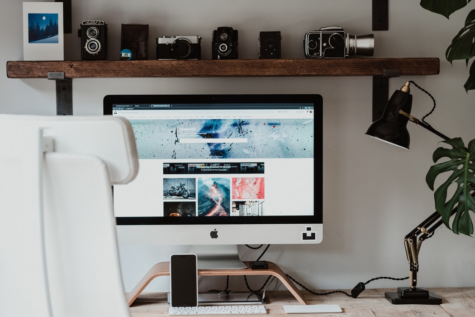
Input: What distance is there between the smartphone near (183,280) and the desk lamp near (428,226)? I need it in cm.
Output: 73 centimeters
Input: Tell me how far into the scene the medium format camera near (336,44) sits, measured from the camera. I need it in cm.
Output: The depth is 190 centimeters.
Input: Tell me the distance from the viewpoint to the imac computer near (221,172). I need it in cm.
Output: Close to 186 centimeters.
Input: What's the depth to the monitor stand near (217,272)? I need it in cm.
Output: That's 184 centimeters.
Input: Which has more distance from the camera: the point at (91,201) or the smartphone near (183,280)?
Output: Probably the smartphone near (183,280).
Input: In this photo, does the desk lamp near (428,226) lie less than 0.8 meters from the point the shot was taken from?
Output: no
